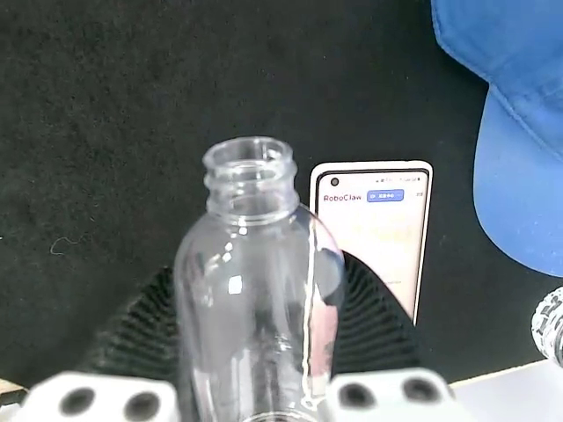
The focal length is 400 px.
The bottle at (253, 255) has a depth from the camera of 4.2 inches.
Between the spot at (423, 171) and the spot at (203, 272), the one more in the foreground is the spot at (203, 272).
The distance from the spot at (423, 171) to the bottle at (253, 255) is 6.1 inches.
